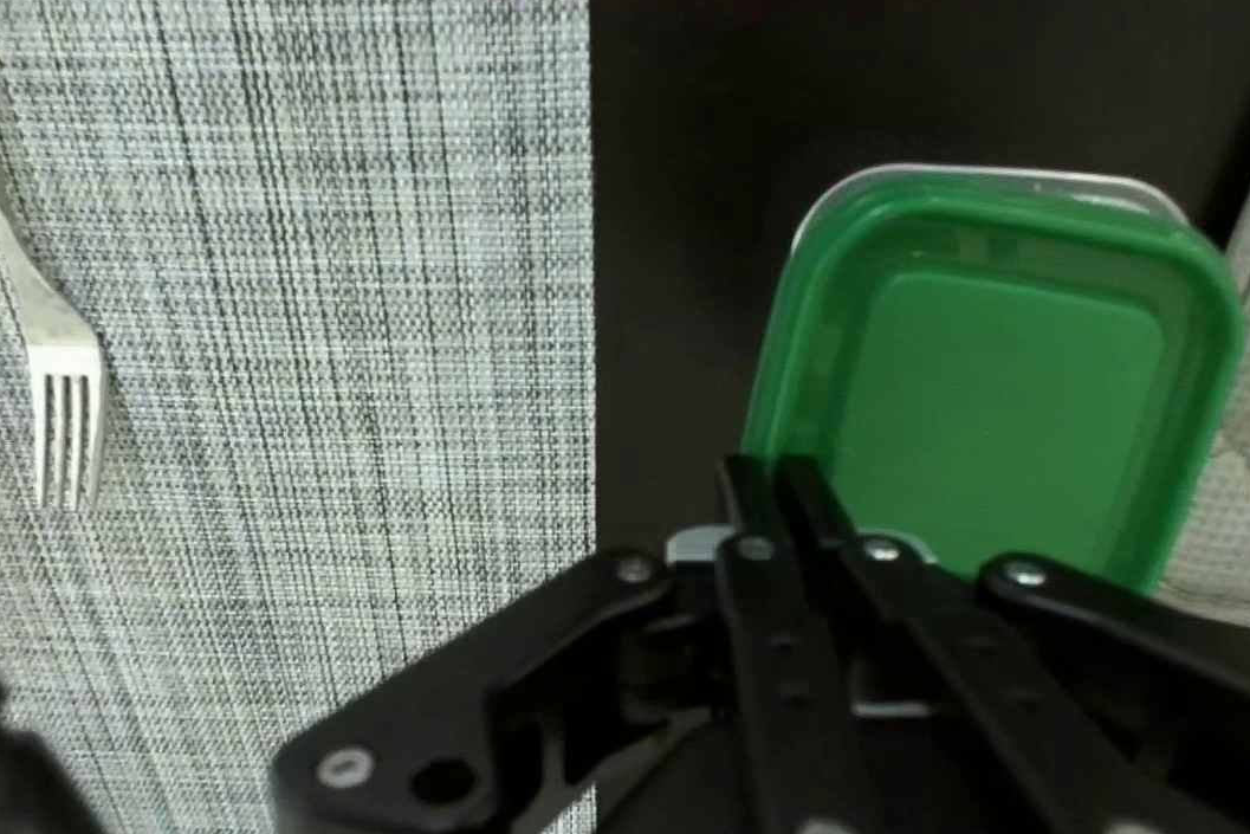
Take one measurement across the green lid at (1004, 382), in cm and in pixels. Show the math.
True size ≈ 8.7 cm
Edges: (767, 332), (1214, 428)
Apparent size = √((1214 - 767)² + (428 - 332)²) = 457 px
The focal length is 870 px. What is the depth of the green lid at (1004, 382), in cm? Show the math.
Depth = focal length · true size / apparent size = 870 · 8.7 / 457 = 16.6 cm
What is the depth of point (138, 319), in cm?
24.4
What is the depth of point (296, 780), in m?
0.081
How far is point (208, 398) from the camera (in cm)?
25.4
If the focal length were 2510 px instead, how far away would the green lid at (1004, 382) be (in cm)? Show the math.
Depth = focal length · true size / apparent size = 2510 · 8.7 / 457 = 47.8 cm
